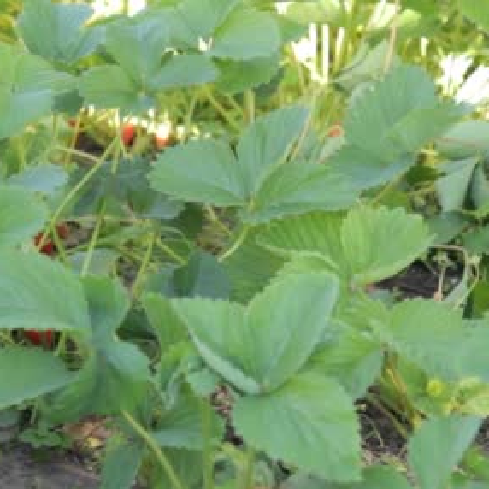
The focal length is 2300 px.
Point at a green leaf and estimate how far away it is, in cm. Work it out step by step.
Position in the image: (262, 330)
Edge pixels: (199, 351), (335, 301)
Span in pixels = √((335 − 199)² + (351 − 301)²) = 145 px
True span ≈ 9.6 cm
Distance = focal length × true span ÷ span in pixels = 2300 × 9.6 ÷ 145 = 152.3 cm
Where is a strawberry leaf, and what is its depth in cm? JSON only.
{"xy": [21, 294], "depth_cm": 158.5}
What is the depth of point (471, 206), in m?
1.978
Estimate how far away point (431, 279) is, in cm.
211.4
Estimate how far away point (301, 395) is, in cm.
149.6
